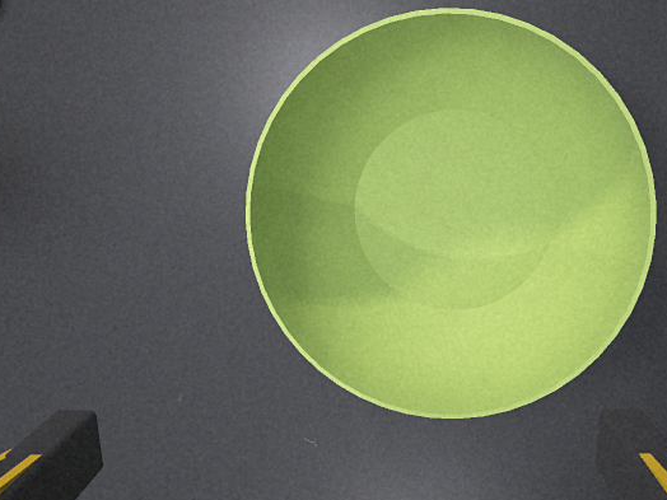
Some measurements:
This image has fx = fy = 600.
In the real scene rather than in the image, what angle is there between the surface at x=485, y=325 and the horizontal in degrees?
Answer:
42°.
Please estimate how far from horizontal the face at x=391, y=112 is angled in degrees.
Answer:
42°.
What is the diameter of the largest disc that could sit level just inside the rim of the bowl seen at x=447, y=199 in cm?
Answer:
15 centimetres.
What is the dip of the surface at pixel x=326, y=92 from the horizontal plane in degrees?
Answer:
72°.
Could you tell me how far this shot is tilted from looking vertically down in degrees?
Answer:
18°.
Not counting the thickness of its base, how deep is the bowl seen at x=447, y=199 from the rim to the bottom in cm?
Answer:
6 centimetres.
